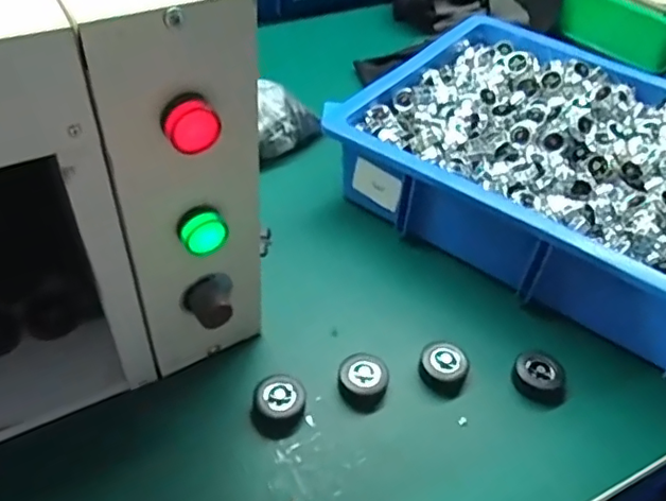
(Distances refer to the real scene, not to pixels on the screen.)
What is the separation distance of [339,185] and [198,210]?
0.872 ft

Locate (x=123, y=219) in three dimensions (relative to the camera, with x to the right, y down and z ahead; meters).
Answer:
(-0.118, -0.018, 0.342)

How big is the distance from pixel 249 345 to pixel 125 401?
0.101 m

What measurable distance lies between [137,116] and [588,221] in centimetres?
35.9

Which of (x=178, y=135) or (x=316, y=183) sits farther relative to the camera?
(x=316, y=183)

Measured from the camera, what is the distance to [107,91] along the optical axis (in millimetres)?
287

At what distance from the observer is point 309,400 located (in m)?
0.449

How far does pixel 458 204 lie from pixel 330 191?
0.515ft

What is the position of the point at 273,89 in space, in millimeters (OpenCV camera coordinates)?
(-62, -166, 628)

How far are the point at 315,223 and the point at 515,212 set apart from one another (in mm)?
197

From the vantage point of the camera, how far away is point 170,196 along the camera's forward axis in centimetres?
34.7

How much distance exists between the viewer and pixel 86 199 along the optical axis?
12.60 inches

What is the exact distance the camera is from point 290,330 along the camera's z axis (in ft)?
1.623

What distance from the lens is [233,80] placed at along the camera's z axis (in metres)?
0.318

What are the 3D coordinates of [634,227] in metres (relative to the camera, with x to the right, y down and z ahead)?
(0.237, -0.018, 0.475)

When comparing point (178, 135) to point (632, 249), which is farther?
point (632, 249)

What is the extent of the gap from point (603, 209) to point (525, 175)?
6.9 centimetres

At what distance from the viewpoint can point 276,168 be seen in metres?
0.624

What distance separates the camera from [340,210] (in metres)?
0.600

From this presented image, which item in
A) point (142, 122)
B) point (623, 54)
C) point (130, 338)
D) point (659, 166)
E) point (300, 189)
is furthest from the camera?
point (623, 54)

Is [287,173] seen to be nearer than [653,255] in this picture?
No

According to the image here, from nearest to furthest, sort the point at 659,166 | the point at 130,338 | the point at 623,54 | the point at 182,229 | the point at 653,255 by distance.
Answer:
1. the point at 182,229
2. the point at 130,338
3. the point at 653,255
4. the point at 659,166
5. the point at 623,54

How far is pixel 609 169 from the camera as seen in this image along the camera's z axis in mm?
525
